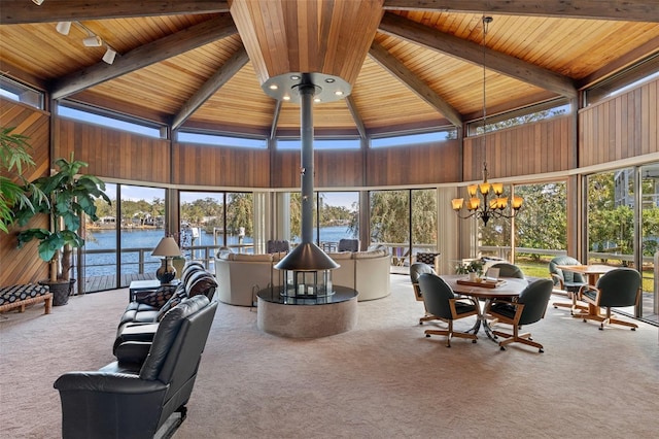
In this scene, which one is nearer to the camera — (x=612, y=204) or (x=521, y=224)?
(x=612, y=204)

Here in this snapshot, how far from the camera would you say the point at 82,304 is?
6.34 meters

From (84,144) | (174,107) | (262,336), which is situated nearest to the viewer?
(262,336)

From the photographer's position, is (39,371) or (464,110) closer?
(39,371)

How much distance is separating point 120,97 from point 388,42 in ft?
19.3

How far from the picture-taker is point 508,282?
464 centimetres

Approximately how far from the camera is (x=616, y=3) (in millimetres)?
3668

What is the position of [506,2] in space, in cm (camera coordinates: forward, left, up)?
(395, -199, 244)

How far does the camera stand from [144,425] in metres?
2.22

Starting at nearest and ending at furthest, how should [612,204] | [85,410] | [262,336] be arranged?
[85,410], [262,336], [612,204]

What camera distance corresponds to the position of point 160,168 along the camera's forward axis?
340 inches

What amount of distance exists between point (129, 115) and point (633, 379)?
31.9 feet

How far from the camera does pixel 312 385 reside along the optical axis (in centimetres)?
321

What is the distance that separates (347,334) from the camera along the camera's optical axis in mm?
4656

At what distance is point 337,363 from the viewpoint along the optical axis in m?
3.73

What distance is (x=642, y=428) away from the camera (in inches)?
101

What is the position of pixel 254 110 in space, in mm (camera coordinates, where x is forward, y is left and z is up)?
(9109, 1941, 2825)

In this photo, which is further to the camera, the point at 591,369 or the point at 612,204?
the point at 612,204

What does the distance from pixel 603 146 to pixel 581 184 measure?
0.84 m

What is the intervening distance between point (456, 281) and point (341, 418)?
105 inches

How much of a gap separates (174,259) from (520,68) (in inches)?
331

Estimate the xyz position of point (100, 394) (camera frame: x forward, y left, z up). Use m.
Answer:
(2.18, 1.42, -1.09)

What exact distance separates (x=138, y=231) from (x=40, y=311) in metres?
2.82
